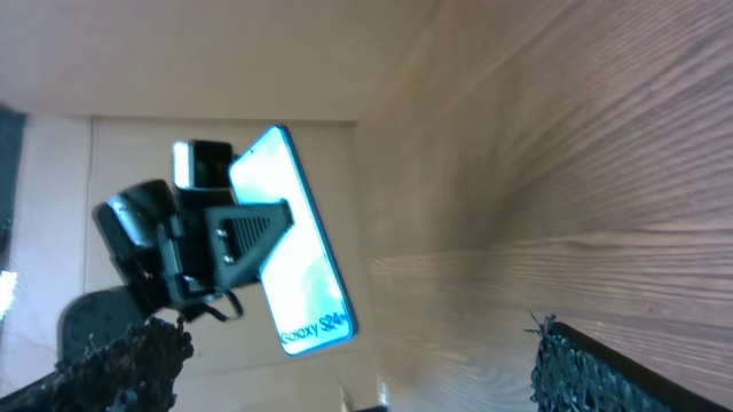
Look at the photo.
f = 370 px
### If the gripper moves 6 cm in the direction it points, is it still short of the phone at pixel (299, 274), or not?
Yep.

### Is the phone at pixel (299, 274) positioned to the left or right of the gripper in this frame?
Left.

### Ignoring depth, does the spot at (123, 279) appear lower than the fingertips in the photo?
Nope.

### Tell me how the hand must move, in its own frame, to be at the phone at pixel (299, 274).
Left by 4.4 cm, down by 7.8 cm and forward by 14.0 cm.

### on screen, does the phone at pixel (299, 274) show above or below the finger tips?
Above.

